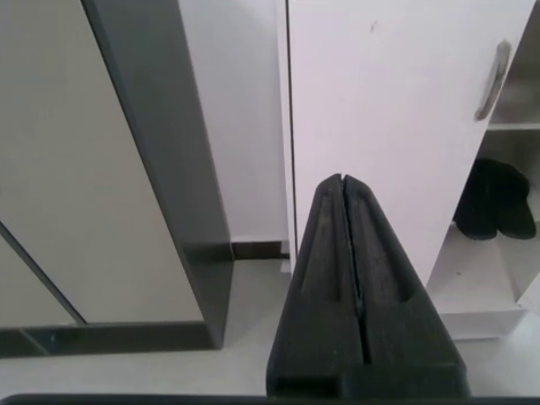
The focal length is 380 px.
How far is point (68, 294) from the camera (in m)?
0.613
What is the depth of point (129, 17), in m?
0.385
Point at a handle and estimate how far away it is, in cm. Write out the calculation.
Position in the image: (505, 48)
Endpoints: (482, 119), (508, 42)
Span in the image = √((508 − 482)² + (119 − 42)²) = 81 px
Physical span ≈ 8.2 cm
Distance = focal length × physical span ÷ span in the image = 380 × 8.2 ÷ 81 = 38.5 cm
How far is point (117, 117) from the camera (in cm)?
39.5
